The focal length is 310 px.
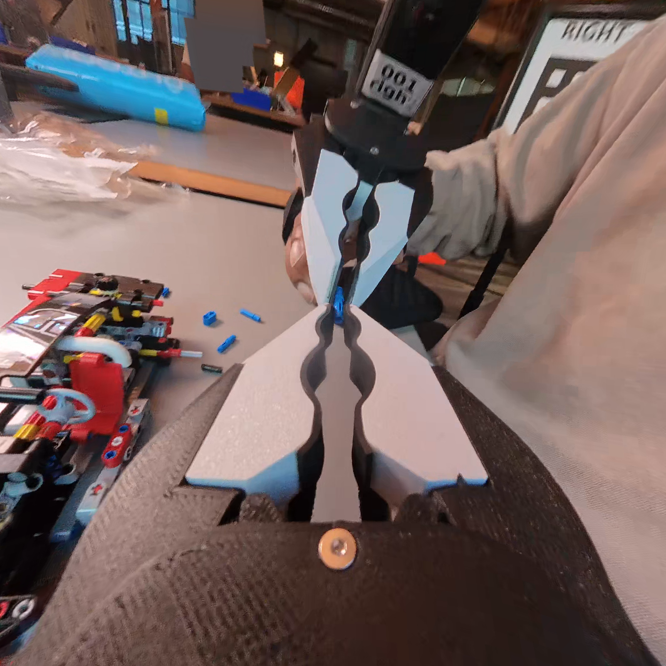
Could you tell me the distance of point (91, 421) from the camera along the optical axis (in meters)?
0.17

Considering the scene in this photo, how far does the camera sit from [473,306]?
754mm

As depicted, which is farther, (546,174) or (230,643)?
(546,174)

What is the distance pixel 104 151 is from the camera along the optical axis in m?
0.53

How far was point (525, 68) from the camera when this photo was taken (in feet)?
1.82

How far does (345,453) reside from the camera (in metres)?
0.22

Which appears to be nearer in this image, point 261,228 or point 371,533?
point 371,533

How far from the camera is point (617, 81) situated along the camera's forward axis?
0.26 m

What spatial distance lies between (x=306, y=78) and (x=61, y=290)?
4.99 meters

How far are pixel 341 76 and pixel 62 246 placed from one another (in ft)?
18.48

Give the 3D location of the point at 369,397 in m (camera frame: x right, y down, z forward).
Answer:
(0.010, 0.018, 0.084)

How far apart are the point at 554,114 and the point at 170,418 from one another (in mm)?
438

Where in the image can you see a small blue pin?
(338, 305)

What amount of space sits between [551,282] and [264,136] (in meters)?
1.34

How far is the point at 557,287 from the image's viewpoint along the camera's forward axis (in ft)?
0.76

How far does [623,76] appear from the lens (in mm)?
253

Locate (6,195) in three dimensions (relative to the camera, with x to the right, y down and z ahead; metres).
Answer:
(-0.393, -0.165, 0.387)

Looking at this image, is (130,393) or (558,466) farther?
(130,393)
